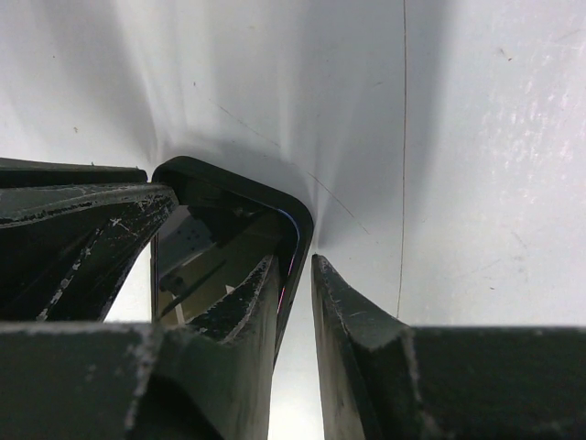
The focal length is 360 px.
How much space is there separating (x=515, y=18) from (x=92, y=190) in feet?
0.459

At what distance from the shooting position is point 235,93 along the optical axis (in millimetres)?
140

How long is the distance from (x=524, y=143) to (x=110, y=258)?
148 mm

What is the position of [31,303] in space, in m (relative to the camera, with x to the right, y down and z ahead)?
(-0.080, 0.027, 0.107)

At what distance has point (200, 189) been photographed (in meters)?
0.152

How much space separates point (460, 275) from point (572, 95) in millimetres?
71

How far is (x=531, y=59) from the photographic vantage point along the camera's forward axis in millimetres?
102

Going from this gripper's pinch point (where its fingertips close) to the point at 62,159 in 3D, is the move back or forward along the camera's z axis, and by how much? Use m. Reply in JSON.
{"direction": "forward", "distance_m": 0.042}

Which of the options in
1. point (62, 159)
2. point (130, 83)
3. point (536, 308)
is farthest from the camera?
point (62, 159)

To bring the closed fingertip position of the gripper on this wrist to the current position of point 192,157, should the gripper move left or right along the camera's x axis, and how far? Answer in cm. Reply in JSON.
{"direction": "left", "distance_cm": 4.4}

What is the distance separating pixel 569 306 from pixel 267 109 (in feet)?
0.442

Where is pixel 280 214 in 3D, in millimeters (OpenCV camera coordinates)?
(-6, -1, 143)

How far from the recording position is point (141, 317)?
228mm

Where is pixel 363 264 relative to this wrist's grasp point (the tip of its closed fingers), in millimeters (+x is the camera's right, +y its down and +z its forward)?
(31, 3, 4)

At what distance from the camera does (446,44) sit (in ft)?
0.354

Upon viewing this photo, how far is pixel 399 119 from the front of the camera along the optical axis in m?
0.123

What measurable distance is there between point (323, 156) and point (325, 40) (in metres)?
0.040

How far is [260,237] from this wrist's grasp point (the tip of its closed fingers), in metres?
0.016

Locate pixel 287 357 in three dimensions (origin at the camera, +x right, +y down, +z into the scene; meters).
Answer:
(-0.004, 0.078, 0.196)

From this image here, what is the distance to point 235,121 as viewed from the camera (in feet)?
0.475

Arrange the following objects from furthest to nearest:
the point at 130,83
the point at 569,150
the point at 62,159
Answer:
the point at 62,159, the point at 130,83, the point at 569,150

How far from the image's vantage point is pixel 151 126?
16.1 centimetres

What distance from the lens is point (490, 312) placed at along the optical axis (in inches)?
5.57

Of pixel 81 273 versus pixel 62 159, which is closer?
pixel 81 273

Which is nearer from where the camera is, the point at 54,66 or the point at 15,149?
the point at 54,66

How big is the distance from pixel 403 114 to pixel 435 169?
0.074 ft
